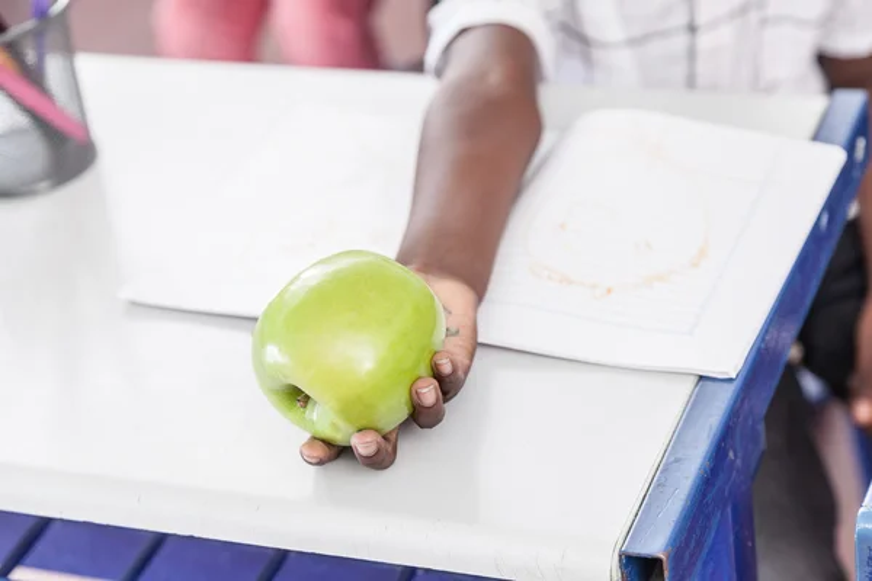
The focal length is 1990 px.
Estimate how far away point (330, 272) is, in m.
0.859
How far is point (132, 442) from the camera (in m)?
0.885
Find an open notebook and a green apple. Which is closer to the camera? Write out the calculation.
Open notebook: pixel (564, 253), depth ≈ 97.2 cm
Green apple: pixel (348, 344), depth ≈ 83.6 cm
Depths: 83.6 < 97.2
Answer: green apple
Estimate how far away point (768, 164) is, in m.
1.032
